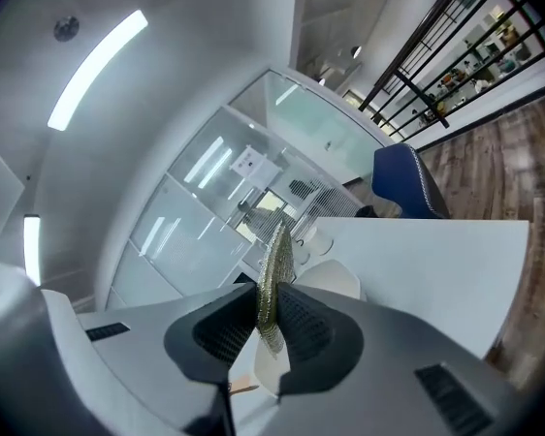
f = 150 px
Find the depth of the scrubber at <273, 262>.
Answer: Approx. 109 millimetres
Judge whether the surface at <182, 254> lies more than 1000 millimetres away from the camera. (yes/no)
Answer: Yes
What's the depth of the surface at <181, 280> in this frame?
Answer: Approx. 1593 millimetres
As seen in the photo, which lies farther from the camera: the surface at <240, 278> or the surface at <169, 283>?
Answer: The surface at <169, 283>
